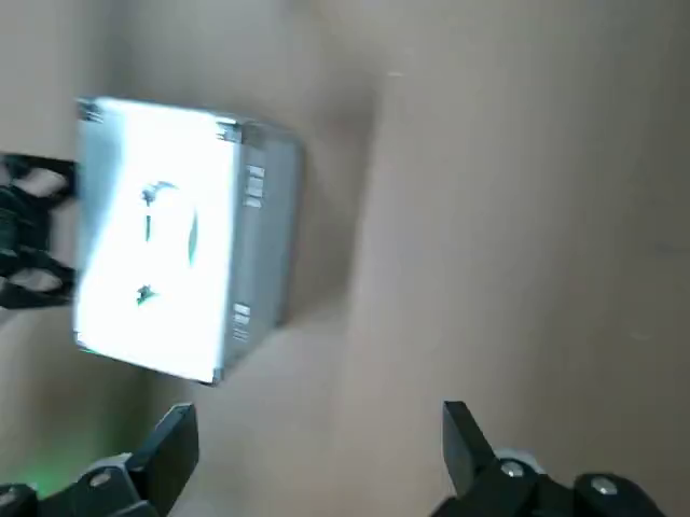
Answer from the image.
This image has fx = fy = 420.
The closed kit at x=177, y=236 is roughly 9 inches across.
From the viewpoint of this photo, the closed kit at x=177, y=236 is 14 inches away.
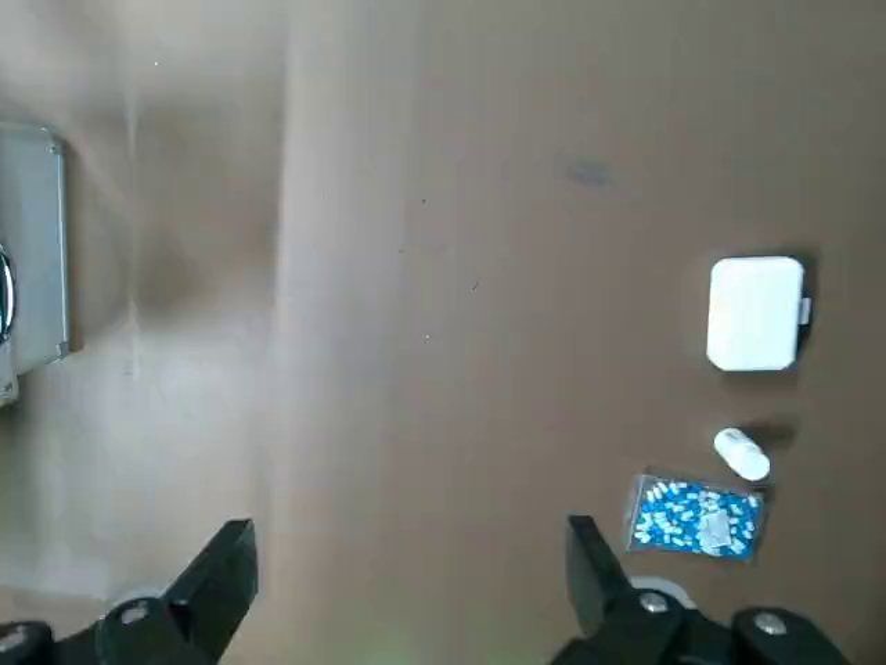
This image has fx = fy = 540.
The white case at x=757, y=313 is roughly 4 inches across.
From the viewpoint of this photo, the white case at x=757, y=313 is 20 inches away.
